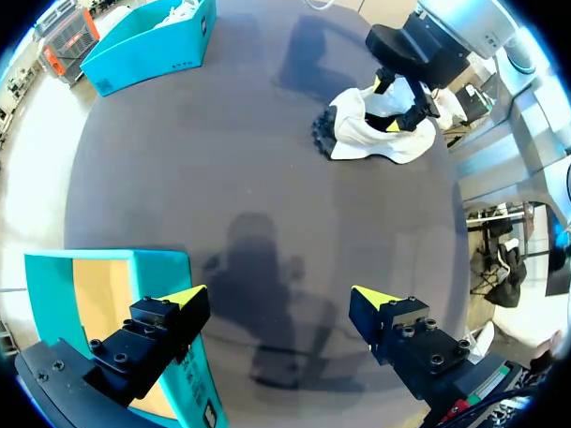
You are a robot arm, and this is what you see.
How far does the camera sit from the spot located at (376, 135) in cm?
Answer: roughly 26.3 cm
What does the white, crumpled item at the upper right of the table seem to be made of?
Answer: Soft fabric
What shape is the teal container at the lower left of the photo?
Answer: It is a rectangular box.
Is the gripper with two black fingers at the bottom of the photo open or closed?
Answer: Wide open
